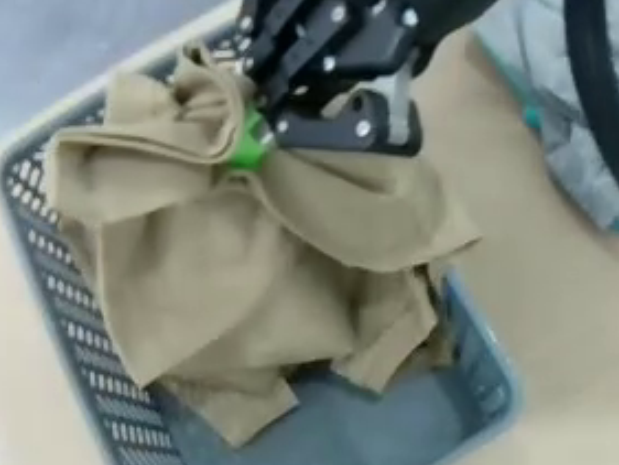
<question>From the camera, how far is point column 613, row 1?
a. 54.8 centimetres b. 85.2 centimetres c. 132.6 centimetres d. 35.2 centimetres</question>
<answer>a.</answer>
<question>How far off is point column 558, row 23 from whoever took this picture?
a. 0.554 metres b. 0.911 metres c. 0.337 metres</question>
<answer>a.</answer>
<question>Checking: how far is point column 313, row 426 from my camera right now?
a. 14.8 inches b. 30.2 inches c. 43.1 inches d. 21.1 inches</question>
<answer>d.</answer>
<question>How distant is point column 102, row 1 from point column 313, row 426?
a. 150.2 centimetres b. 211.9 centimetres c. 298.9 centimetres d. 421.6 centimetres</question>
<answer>a.</answer>
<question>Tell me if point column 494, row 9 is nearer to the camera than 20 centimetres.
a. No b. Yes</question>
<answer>a.</answer>
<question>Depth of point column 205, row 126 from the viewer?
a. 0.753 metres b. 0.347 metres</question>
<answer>b.</answer>
